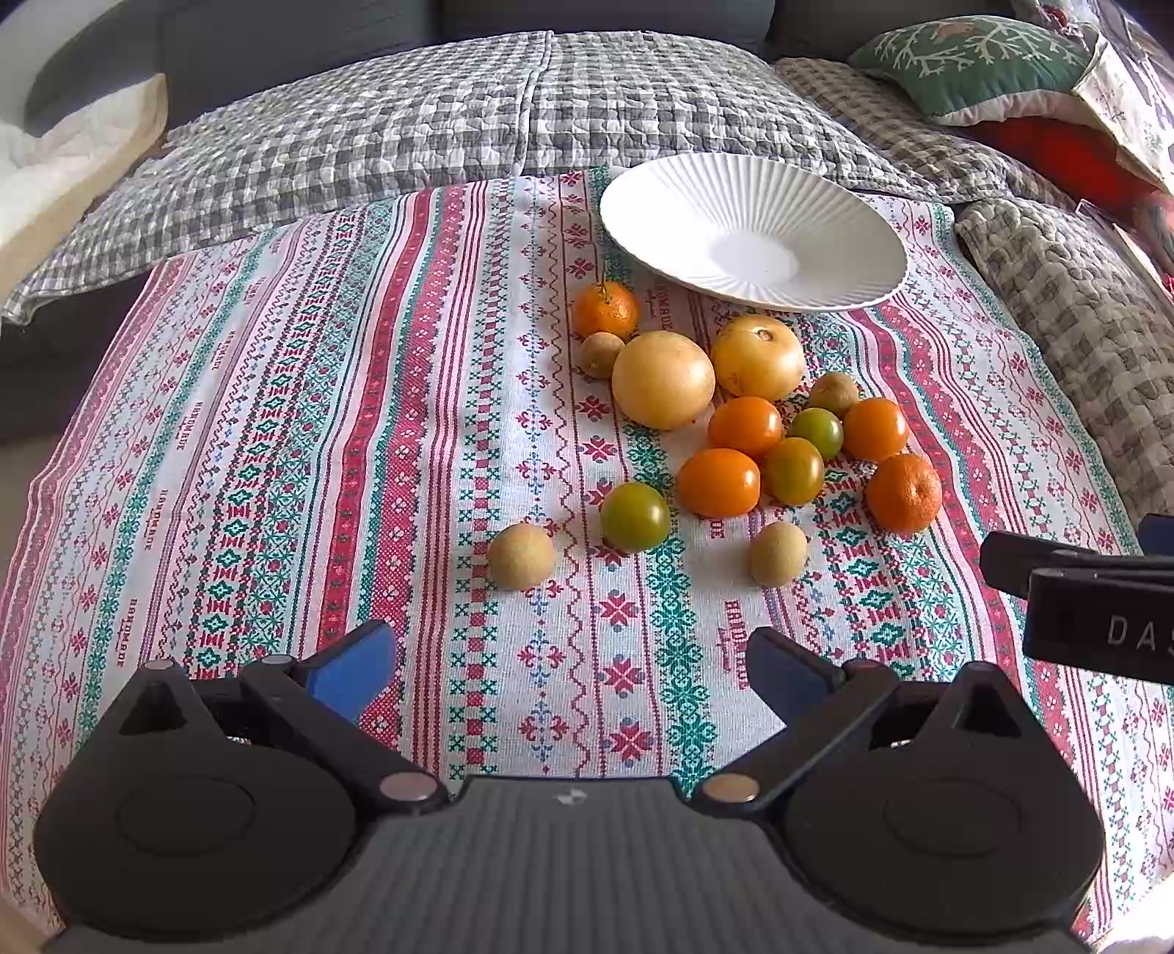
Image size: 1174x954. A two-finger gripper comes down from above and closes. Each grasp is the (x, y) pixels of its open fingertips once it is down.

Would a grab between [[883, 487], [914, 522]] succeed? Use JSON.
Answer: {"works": false, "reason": "too_narrow"}

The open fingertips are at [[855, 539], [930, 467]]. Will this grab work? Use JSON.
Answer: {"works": true}

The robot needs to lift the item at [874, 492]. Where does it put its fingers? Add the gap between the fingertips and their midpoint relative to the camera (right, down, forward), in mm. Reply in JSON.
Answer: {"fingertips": [[855, 464], [941, 545]], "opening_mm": 59, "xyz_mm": [158, 1, 230]}

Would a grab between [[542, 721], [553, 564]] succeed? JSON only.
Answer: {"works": false, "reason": "finger_hits_object"}

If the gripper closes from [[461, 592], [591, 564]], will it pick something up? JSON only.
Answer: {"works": true}

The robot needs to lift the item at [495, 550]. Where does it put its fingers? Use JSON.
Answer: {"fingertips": [[467, 585], [580, 550]]}

